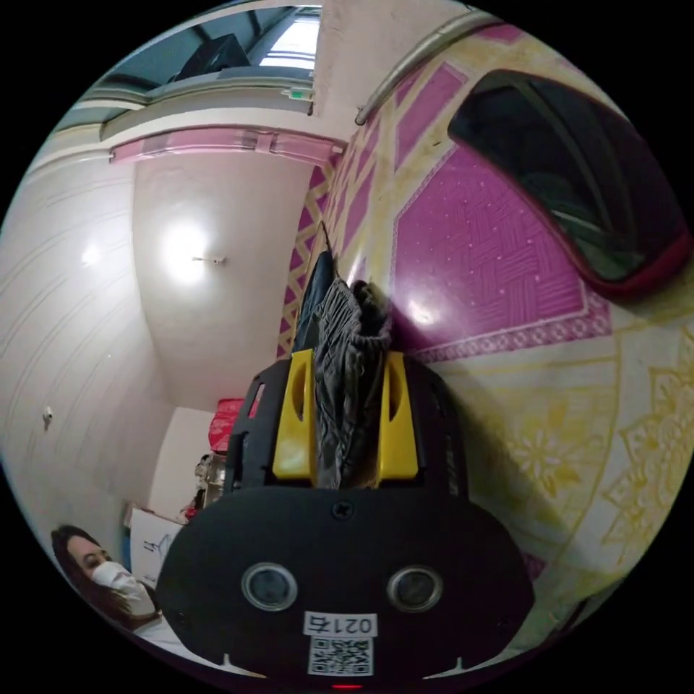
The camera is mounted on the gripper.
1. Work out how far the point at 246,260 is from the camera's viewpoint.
1.88 m
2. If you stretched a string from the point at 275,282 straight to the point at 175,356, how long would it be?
2.05 m
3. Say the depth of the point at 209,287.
1.98 m
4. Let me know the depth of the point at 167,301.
1.94 m
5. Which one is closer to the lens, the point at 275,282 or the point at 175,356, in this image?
the point at 275,282
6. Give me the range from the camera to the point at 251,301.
2.21 m
